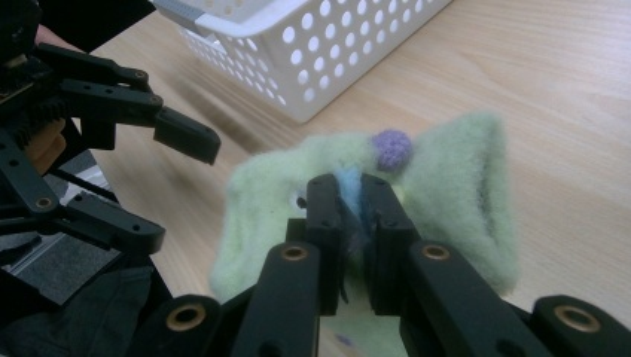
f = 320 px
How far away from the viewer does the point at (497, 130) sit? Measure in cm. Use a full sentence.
The z-distance from the camera to the point at (497, 130) is 13.2cm.
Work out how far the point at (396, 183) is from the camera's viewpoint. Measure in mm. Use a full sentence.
The camera sees the point at (396, 183) at a depth of 134mm.
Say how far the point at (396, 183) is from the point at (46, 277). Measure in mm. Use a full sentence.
The vector from the point at (396, 183) to the point at (46, 277) has a length of 1354mm.
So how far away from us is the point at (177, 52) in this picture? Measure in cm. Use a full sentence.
Looking through the camera, the point at (177, 52) is about 37.3cm away.
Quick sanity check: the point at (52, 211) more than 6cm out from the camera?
Yep
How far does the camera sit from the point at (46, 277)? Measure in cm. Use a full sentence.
In this image, the depth of the point at (46, 277) is roughly 106.7cm.
